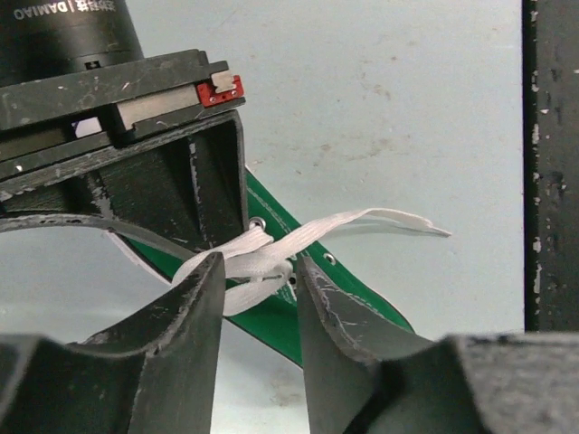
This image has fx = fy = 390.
Based on this photo, what's the distance between the spot at (403, 255) and the spot at (444, 21), in mm? Digits only.
172
Depth estimate for the spot at (403, 255), please. I need it in mm. Digits only.
272
how far away is the spot at (538, 174) from the spot at (311, 267)
I need it in mm. Digits only.
233
What distance is the spot at (311, 267) from the camera at, in mm? Digits only.
129
Which is closer to where the photo was taken from, the spot at (150, 346) or the spot at (444, 21)?
spot at (150, 346)
Work out how far the spot at (565, 264) is from the camera's viewpoint. I need it in mm. Digits only.
280
